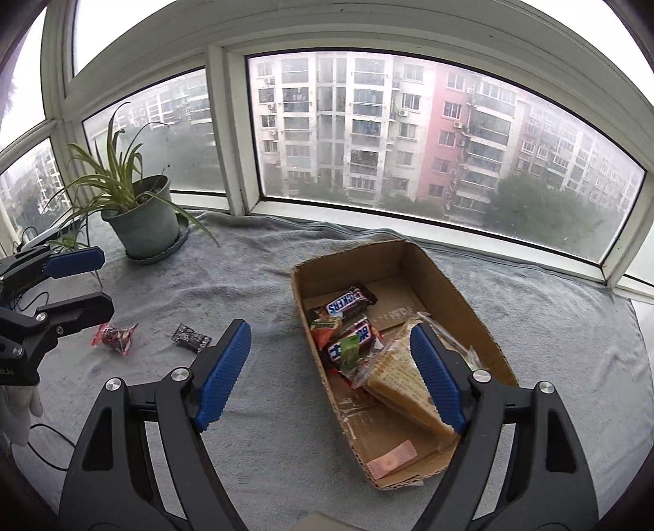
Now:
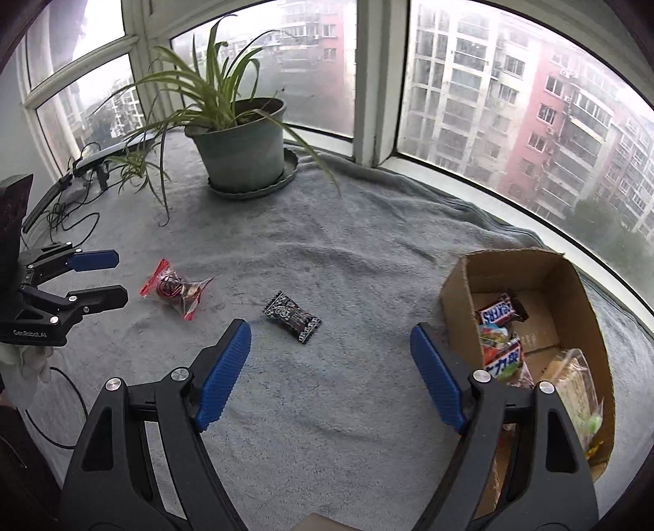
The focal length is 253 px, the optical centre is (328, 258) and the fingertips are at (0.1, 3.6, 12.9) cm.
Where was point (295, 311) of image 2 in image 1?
[192, 334]
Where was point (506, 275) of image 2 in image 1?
[350, 271]
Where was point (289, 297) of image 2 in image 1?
[187, 326]
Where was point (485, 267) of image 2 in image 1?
[321, 270]
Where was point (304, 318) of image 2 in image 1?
[199, 338]
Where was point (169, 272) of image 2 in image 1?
[108, 325]
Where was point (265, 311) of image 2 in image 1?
[174, 339]
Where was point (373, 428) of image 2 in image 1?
[257, 406]
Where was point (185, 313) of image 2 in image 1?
[123, 351]
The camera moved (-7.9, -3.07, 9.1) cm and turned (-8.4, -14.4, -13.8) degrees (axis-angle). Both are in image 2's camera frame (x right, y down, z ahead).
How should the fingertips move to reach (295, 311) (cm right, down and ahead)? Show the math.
In image 1: (192, 334)
Lens distortion: too large to triangulate
Depth ≈ 22.5 cm
Right of the camera = (x - centre x) · depth / focal length = (295 - 328) · 22.5 / 253 = -2.9 cm
Down from the camera = (y - centre y) · depth / focal length = (311 - 258) · 22.5 / 253 = 4.7 cm
Offset = (right, down, depth) - fingertips = (-2.9, 4.7, 22.5) - (0.1, 3.6, 12.9) = (-3.0, 1.1, 9.6) cm
Is that point where the fingertips would close? no
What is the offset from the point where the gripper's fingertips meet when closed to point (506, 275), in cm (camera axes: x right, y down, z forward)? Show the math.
In image 1: (350, 271)
Lens distortion: too large to triangulate
Depth ≈ 21.8 cm
Right of the camera ≈ 18.8 cm
Down from the camera ≈ 1.8 cm
Offset = (right, down, depth) - fingertips = (18.8, 1.8, 21.8) - (0.1, 3.6, 12.9) = (18.7, -1.8, 8.9) cm
Is that point where the fingertips would close? no
